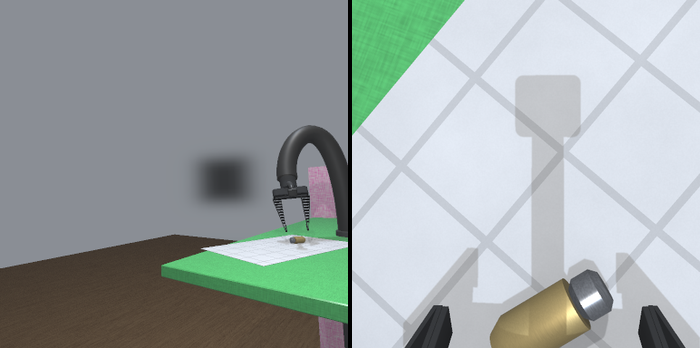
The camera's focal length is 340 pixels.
Tell me which of the spot at pixel (363,217) and the plug @ (554,314) sits nearer to the lens. Answer in JSON.
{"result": "plug @ (554,314)"}
distance from the spot at pixel (454,255) to the plug @ (554,314) (m)? Answer in JSON.
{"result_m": 0.056}
What's the depth of the spot at pixel (481,330) in this frame (m)? Answer in JSON.
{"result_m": 0.160}
How far does the spot at pixel (572,189) lie from the point of view of this shot (m)? Answer in JSON.
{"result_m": 0.156}
Quick one: depth of the spot at pixel (696,193) (m)? Answer in JSON.
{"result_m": 0.149}
Tell me how far it is between the spot at pixel (363,217) and the spot at pixel (696,193). I need it in m. Answer in JSON.
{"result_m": 0.156}
